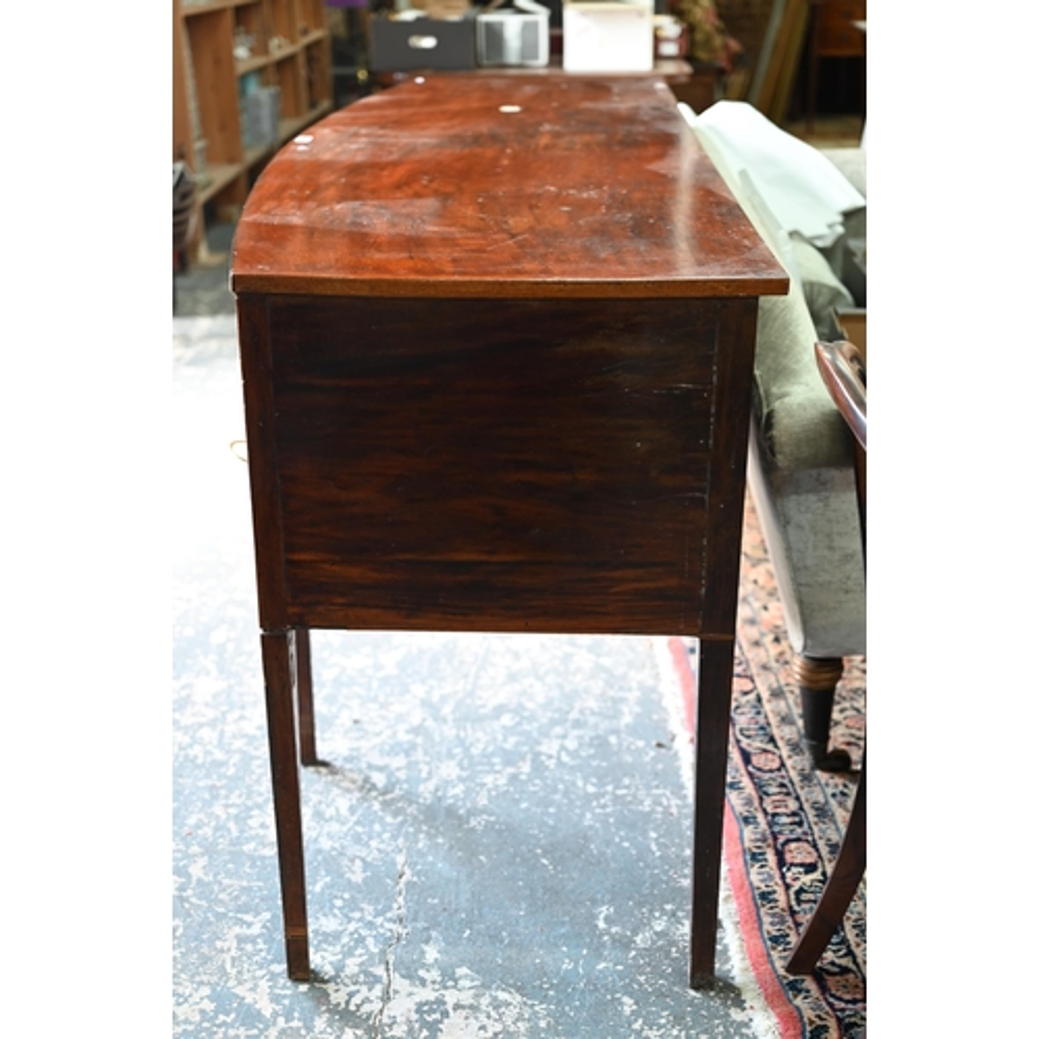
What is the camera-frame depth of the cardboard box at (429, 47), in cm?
384.6
